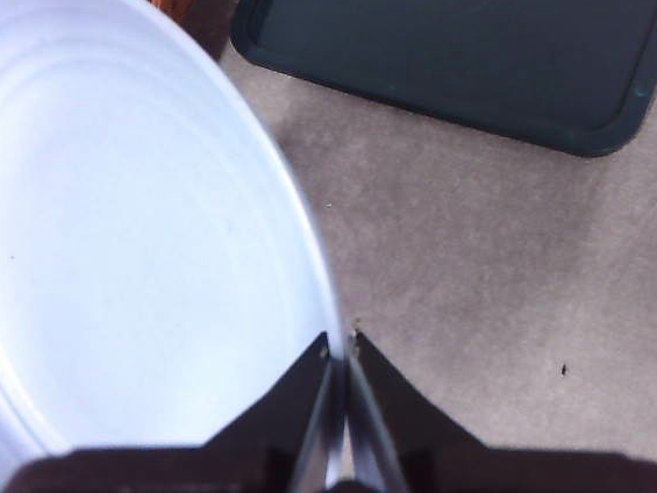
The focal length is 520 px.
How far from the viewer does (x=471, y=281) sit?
11.77 inches

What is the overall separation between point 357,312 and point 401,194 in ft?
0.25

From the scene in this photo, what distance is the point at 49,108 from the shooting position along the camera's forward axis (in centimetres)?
17.0

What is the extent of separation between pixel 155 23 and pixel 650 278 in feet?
0.86

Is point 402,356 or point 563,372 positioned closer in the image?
point 563,372

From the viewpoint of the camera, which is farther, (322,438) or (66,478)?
(322,438)

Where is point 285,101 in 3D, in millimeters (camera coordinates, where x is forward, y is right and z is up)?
(354, -29, 98)

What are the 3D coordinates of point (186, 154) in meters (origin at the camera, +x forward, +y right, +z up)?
(0.153, -0.041, 0.027)

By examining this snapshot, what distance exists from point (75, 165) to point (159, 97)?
4.6 centimetres

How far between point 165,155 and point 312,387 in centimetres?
9.1

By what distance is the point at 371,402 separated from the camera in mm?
94

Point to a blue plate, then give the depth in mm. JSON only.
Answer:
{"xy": [123, 248], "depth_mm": 176}

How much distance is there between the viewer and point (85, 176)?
0.17 meters

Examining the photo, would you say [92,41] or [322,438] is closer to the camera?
[322,438]

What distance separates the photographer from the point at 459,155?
1.023 ft

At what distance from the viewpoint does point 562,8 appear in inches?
11.95

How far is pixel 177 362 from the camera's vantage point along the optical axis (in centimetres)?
17.8

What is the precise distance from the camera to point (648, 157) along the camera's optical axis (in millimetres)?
280
